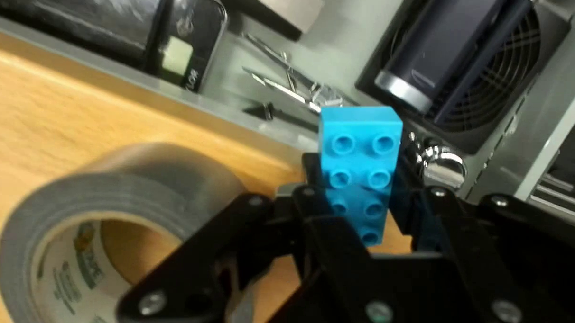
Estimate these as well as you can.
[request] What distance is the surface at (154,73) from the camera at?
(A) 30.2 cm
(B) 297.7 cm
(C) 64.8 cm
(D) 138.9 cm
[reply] (A)
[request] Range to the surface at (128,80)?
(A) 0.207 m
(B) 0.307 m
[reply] (A)
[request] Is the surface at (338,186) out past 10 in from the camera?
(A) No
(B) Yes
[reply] (A)
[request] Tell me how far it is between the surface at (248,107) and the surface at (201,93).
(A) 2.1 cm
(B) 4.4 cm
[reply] (B)
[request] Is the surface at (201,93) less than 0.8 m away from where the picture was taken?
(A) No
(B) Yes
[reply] (B)
